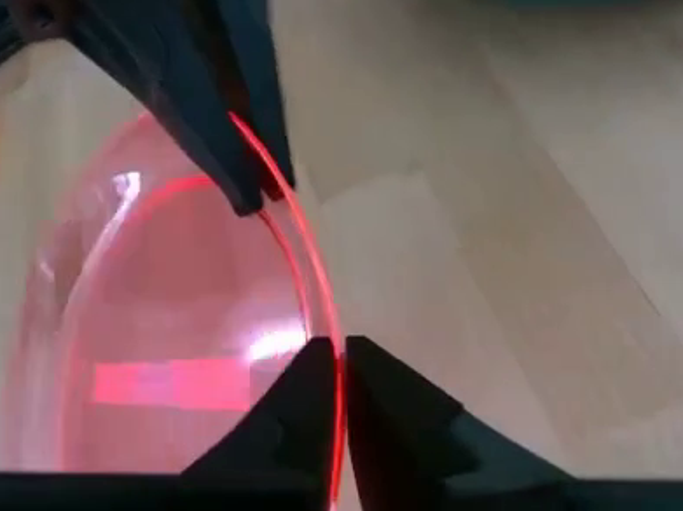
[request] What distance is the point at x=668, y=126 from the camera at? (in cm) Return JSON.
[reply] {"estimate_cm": 22.2}
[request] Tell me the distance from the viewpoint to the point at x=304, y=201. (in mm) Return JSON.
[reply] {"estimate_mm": 270}
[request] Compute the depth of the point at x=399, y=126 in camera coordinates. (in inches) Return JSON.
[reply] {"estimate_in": 10.6}
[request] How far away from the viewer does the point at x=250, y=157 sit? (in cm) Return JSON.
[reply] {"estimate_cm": 14.2}
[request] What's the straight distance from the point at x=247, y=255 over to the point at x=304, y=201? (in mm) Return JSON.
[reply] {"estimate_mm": 124}
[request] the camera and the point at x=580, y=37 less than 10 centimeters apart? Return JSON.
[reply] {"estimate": false}
